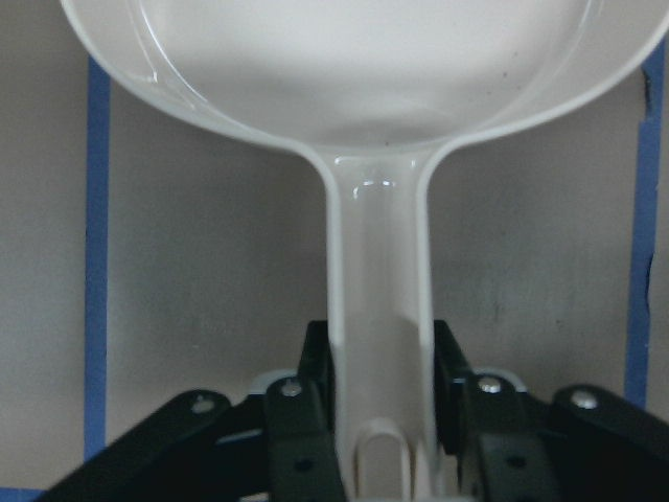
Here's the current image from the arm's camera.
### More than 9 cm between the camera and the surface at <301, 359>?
yes

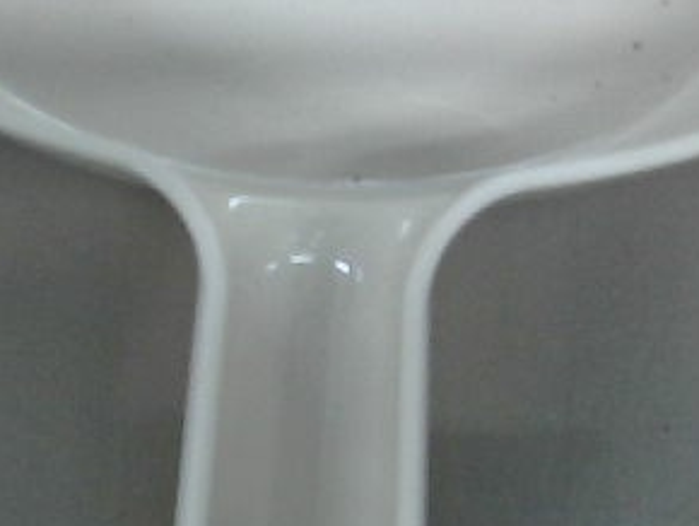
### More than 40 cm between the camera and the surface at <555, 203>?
no

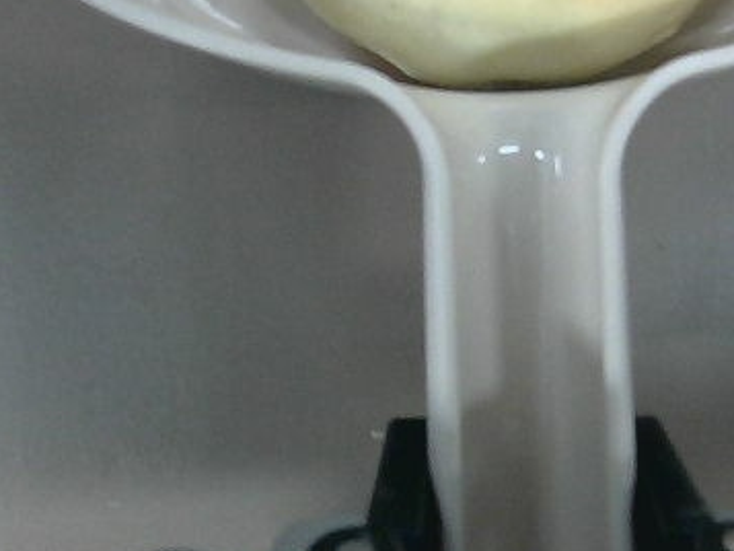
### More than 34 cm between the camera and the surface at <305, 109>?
no

